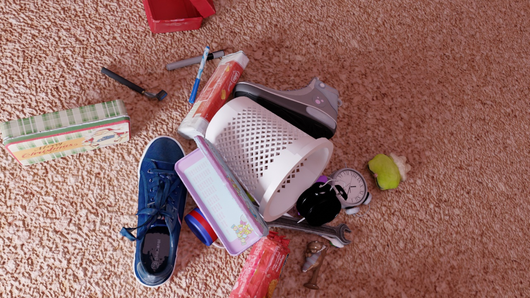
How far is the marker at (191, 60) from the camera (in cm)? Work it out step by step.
Opposite edges: (166, 68), (224, 52)
Actual size across the view ≈ 13.9 cm
Apparent size = √((224 - 166)² + (68 - 52)²) = 60 px
Focal length ≈ 380 px
Distance from the camera = focal length × actual size / apparent size = 380 × 13.9 / 60 = 88.0 cm
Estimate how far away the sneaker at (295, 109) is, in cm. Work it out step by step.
Opposite edges: (236, 84), (334, 133)
Actual size across the view ≈ 26.0 cm
Apparent size = √((334 - 236)² + (133 - 84)²) = 110 px
Distance from the camera = focal length × actual size / apparent size = 380 × 26.0 / 110 = 89.8 cm
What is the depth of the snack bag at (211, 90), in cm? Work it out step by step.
Opposite edges: (241, 50), (185, 138)
Actual size across the view ≈ 23.0 cm
Apparent size = √((241 - 185)² + (138 - 50)²) = 104 px
Distance from the camera = focal length × actual size / apparent size = 380 × 23.0 / 104 = 84.0 cm
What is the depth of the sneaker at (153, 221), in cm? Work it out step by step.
Opposite edges: (169, 136), (143, 285)
Actual size across the view ≈ 28.2 cm
Apparent size = √((169 - 143)² + (285 - 136)²) = 151 px
Distance from the camera = focal length × actual size / apparent size = 380 × 28.2 / 151 = 71.0 cm
